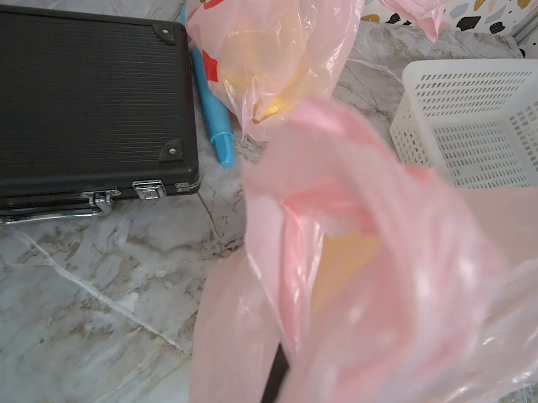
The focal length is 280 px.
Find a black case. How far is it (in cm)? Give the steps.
Position in the image: (51, 126)
Edge pixels: (53, 10), (53, 217)
Size in the image = 217 − 10 = 207 px
Actual size ≈ 21.5 cm
Depth = focal length × actual size ÷ size in the image = 280 × 21.5 ÷ 207 = 29.1 cm
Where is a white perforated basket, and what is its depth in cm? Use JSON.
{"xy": [494, 121], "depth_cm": 54.3}
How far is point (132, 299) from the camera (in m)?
0.29
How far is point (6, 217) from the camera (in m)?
0.26
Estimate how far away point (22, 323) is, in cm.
26.3
